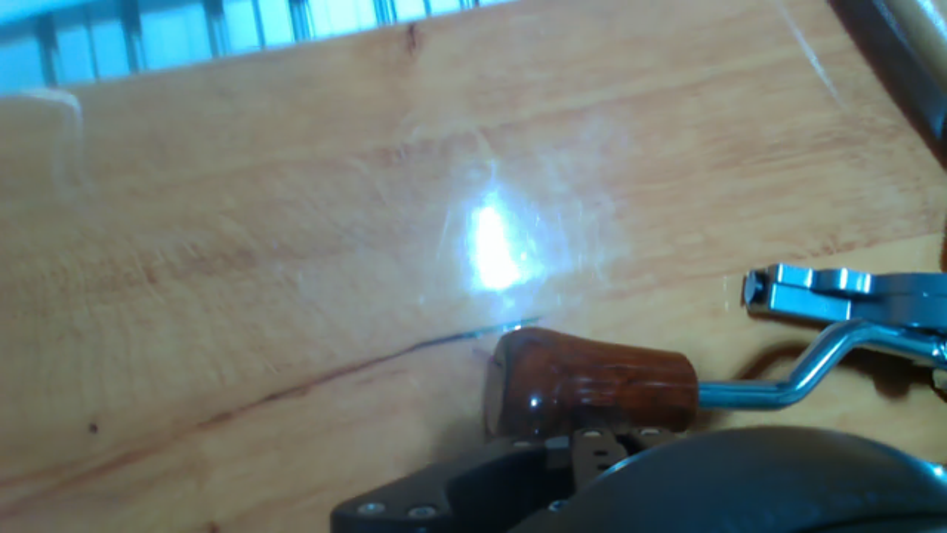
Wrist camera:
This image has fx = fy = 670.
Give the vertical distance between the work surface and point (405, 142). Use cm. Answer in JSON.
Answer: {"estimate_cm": 0.0}
